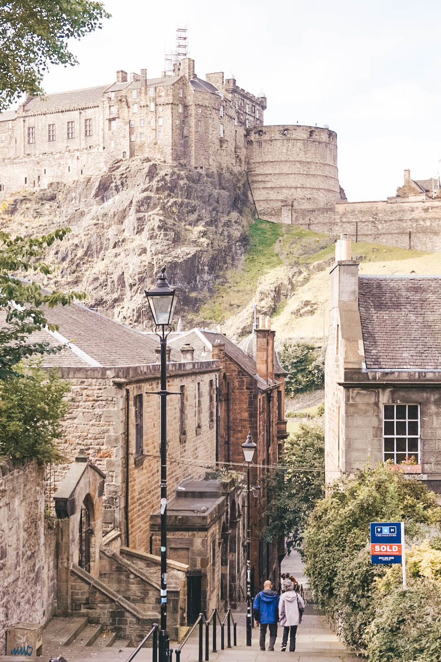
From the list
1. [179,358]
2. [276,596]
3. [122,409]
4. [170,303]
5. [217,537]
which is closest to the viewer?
[170,303]

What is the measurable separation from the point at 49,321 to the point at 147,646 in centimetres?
865

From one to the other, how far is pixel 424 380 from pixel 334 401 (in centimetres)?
404

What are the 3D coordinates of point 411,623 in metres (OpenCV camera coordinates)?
(2.02, 3.10, 8.23)

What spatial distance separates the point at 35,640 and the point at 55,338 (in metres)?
8.05

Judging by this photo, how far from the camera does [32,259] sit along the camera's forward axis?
66585 mm

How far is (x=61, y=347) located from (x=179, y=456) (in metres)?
11.7

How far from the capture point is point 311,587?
50.0 ft

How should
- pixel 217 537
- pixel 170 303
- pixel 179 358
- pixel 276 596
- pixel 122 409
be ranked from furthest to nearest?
1. pixel 179 358
2. pixel 217 537
3. pixel 122 409
4. pixel 276 596
5. pixel 170 303

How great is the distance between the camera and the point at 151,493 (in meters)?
20.3

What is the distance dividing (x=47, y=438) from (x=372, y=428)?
9.28 meters

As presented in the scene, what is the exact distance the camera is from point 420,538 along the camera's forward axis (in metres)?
12.5

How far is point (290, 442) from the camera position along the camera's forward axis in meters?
44.8

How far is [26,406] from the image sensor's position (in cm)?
1215

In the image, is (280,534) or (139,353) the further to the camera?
(280,534)

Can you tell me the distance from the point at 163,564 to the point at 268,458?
28782 mm

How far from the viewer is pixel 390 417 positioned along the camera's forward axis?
19214 mm

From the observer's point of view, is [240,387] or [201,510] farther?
[240,387]

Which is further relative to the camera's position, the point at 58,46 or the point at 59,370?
the point at 59,370

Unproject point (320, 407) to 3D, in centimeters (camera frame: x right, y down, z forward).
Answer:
(751, 579, 5850)

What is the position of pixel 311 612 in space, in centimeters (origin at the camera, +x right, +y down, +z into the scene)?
(316, 973, 2693)

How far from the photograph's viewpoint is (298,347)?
77.7 meters

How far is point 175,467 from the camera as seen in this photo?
23070mm
